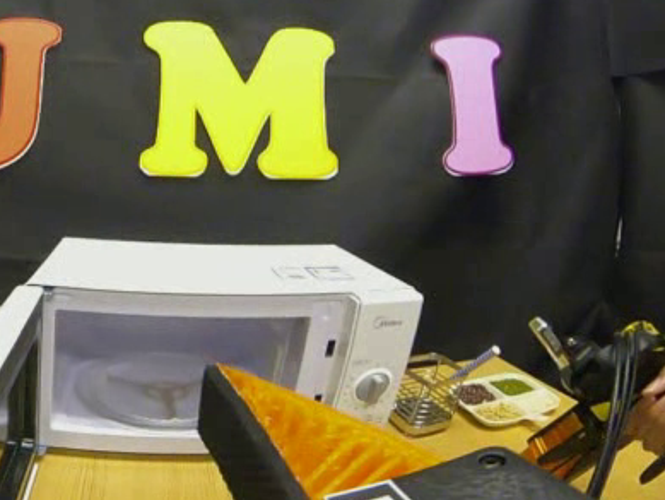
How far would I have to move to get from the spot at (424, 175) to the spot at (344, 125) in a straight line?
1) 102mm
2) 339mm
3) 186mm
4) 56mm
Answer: 3)
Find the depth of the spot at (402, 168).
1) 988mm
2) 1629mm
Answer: 1)
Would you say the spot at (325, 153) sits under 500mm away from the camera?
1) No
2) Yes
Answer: 1)
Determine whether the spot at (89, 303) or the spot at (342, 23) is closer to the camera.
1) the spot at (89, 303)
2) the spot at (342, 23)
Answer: 1)
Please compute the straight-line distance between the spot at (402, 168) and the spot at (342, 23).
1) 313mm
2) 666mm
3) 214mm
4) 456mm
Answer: 1)
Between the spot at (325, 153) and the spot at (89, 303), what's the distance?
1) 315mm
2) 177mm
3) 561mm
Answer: 3)
